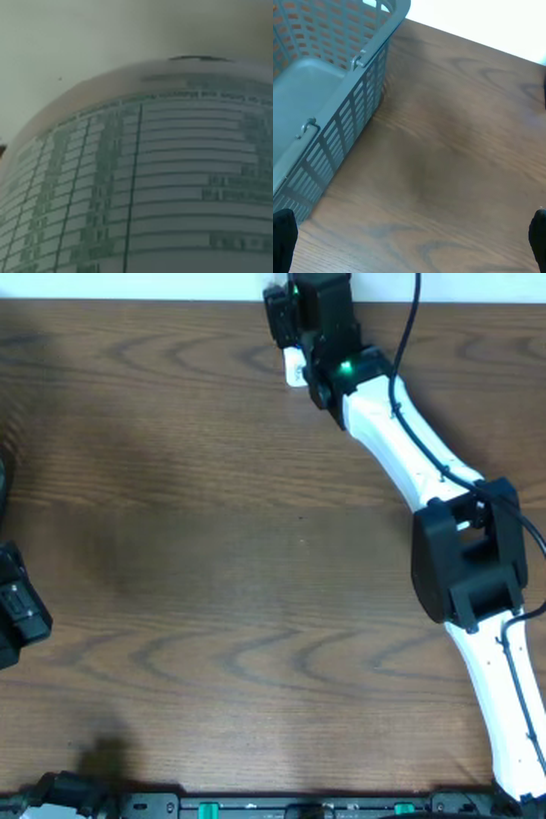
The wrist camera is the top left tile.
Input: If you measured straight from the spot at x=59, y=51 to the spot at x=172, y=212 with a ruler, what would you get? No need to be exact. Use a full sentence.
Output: The spot at x=59, y=51 and the spot at x=172, y=212 sit about 6in from each other.
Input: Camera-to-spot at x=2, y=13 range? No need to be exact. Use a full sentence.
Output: The spot at x=2, y=13 appears at a camera distance of 8in.
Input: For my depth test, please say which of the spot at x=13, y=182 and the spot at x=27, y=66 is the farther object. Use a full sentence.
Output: Of the spot at x=13, y=182 and the spot at x=27, y=66, the more remote from the camera is the spot at x=27, y=66.
